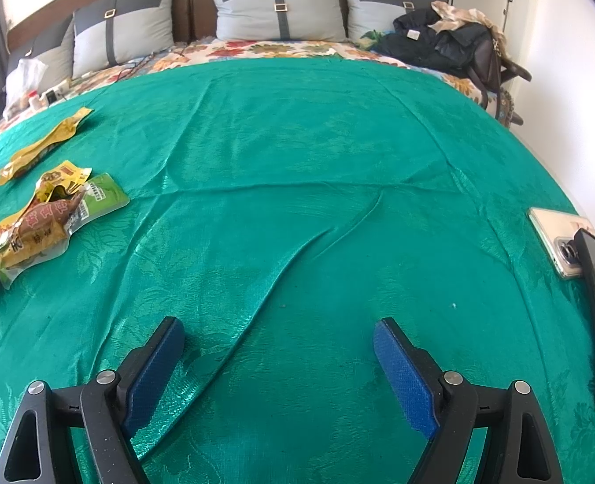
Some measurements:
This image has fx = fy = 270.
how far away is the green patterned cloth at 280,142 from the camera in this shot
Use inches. 8 in.
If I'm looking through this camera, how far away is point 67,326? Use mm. 103 mm.
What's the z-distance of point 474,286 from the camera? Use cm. 13 cm.
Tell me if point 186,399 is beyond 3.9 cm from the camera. Yes.
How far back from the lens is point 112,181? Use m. 0.16 m.
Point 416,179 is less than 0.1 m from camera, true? No.
